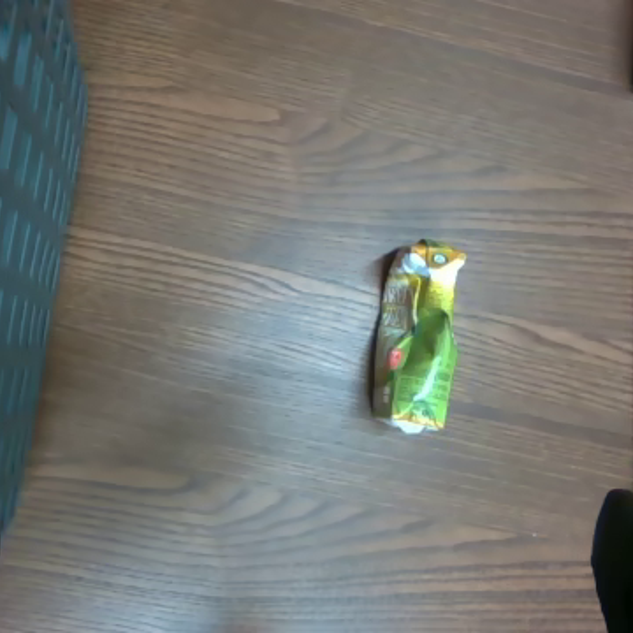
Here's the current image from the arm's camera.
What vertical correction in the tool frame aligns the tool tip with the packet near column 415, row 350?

12.0 cm down.

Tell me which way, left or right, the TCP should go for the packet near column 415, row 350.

Right.

